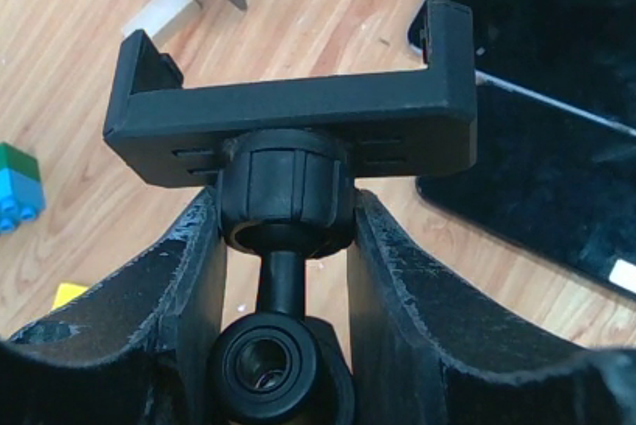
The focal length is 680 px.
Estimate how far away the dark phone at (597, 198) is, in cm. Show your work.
Actual span: about 6.8 cm
Edge pixels: (566, 267), (626, 135)
Apparent span = sqrt((626 - 566)^2 + (267 - 135)^2) = 145 px
Distance from the camera = focal length * actual span / apparent span = 680 * 6.8 / 145 = 31.9 cm
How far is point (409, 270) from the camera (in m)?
0.097
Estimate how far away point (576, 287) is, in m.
0.302
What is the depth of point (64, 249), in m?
0.405
